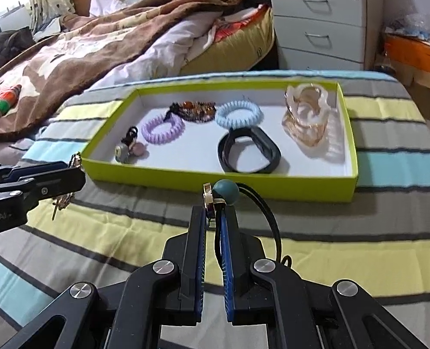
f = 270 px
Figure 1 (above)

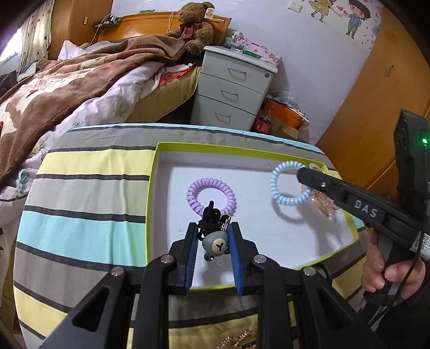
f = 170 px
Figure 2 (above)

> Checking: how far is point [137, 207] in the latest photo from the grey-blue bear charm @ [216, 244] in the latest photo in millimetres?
~96 millimetres
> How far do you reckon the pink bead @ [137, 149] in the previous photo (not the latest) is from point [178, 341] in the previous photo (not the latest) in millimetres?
~207 millimetres
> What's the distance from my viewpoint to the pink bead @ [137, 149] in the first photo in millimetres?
The pink bead @ [137, 149] in the first photo sits about 292 millimetres away.
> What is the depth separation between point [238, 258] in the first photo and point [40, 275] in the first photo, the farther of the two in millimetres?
Point [40, 275] in the first photo is 124 millimetres farther back.
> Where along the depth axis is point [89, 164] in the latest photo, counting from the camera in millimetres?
Roughly 171 millimetres from the viewpoint.
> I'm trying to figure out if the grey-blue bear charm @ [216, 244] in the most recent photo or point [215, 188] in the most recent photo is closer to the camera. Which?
That would be the grey-blue bear charm @ [216, 244] in the most recent photo.
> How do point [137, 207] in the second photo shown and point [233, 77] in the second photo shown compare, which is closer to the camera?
Point [137, 207] in the second photo shown, I think.
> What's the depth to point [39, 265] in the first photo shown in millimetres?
Roughly 215 millimetres from the viewpoint.
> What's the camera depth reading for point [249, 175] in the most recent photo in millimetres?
Point [249, 175] in the most recent photo sits about 223 millimetres away.
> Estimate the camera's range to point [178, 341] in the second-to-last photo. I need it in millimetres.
It's roughly 158 millimetres from the lens.
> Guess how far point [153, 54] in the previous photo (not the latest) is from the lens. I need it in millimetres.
It's roughly 683 millimetres from the lens.
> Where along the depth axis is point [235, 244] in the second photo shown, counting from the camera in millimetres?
Its depth is about 91 millimetres.
